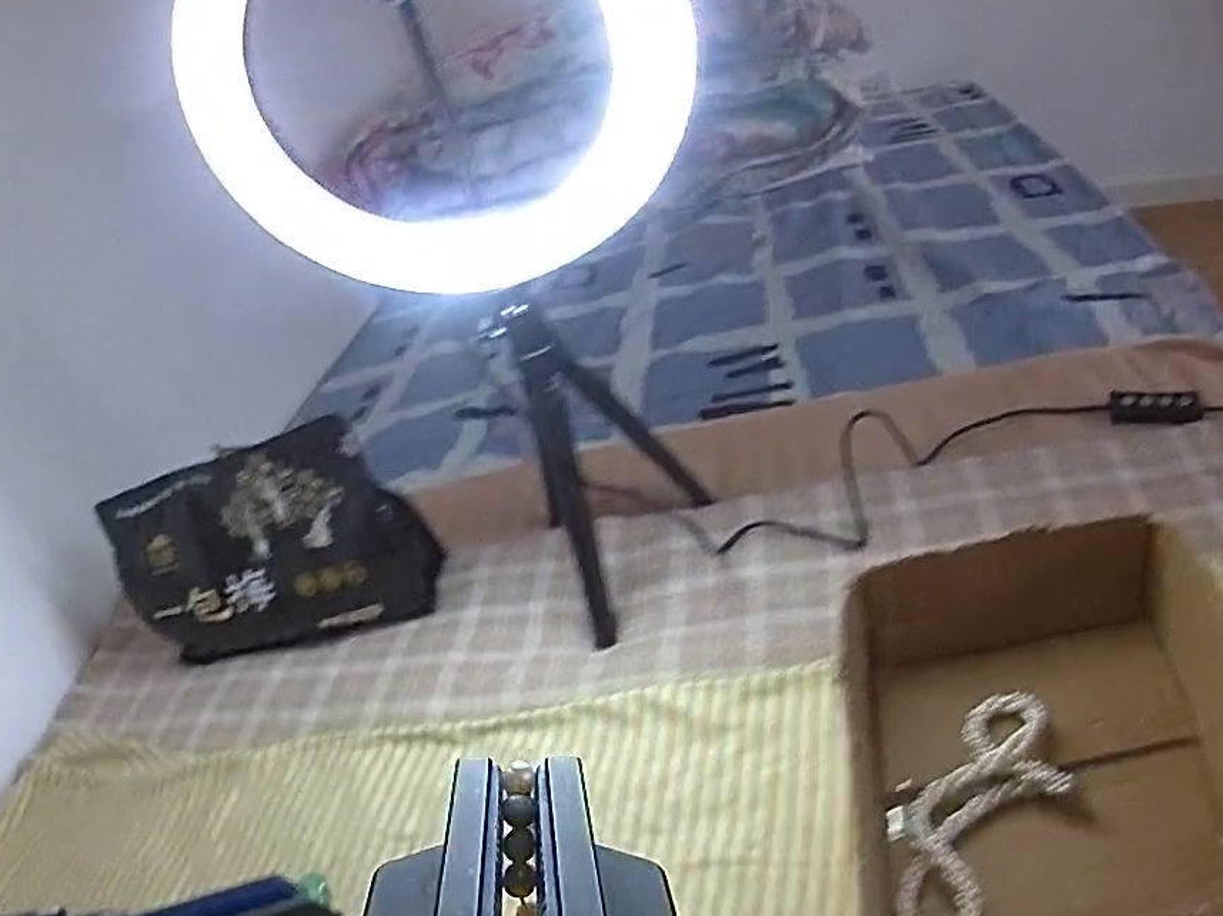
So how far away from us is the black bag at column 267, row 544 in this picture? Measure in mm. 603
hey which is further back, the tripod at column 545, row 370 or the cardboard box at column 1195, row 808 tripod
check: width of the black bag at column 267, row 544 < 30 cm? yes
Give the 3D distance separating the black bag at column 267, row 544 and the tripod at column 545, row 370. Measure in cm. 24.1
